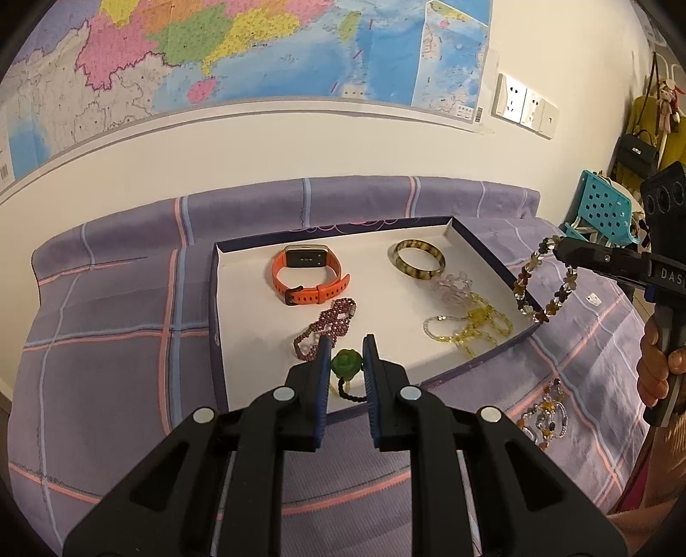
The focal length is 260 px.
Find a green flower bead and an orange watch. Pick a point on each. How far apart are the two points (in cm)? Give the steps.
Green flower bead: pixel (346, 364), depth: about 12.0 cm
Orange watch: pixel (311, 256), depth: about 25.7 cm
Gap in the image plane: about 7.0 cm
Depth gap = 25.7 - 12.0 = 13.7 cm
Straight-line distance = sqrt(gap in the image plane^2 + depth gap^2) = sqrt(7.0^2 + 13.7^2) = 15.4 cm
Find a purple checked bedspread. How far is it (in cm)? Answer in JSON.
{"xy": [144, 379], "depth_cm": 15.0}
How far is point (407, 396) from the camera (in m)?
0.076
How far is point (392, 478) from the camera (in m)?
0.131
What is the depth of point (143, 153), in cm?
22.7
